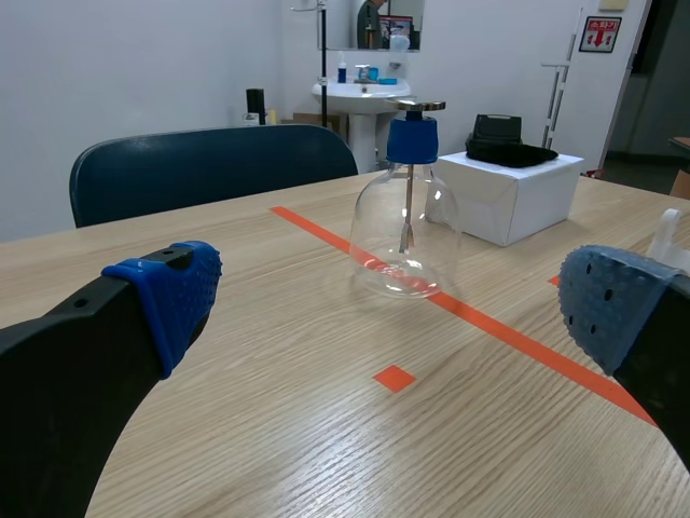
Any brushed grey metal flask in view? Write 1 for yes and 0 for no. 0
Estimate the distance between the camera and the spot at pixel 37,172. Round it. Say it as you would aloud. one hundred twenty-one centimetres
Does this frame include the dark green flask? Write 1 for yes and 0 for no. 0
The spot at pixel 498,120 or the spot at pixel 484,282: which one is farther away from the camera? the spot at pixel 498,120
Locate the flask with one point. 403,215
